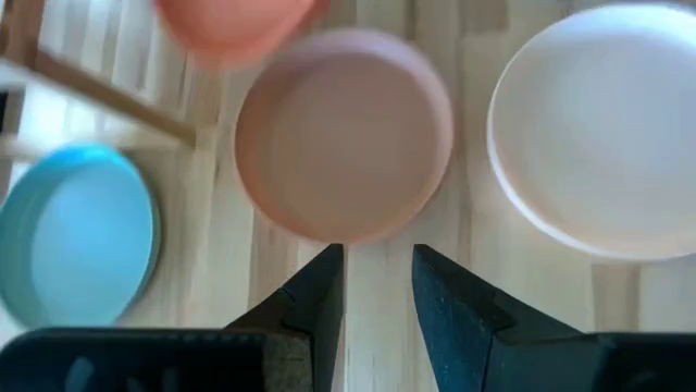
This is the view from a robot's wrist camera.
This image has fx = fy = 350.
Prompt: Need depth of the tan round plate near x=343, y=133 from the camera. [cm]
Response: 31.2 centimeters

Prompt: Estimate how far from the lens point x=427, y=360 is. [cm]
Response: 27.0 centimeters

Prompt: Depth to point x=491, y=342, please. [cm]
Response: 6.0 centimeters

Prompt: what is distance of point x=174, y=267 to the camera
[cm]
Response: 32.7 centimeters

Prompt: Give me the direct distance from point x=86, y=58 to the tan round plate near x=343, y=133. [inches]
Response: 12.5 inches

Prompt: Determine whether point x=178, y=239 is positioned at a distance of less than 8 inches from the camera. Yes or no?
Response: no

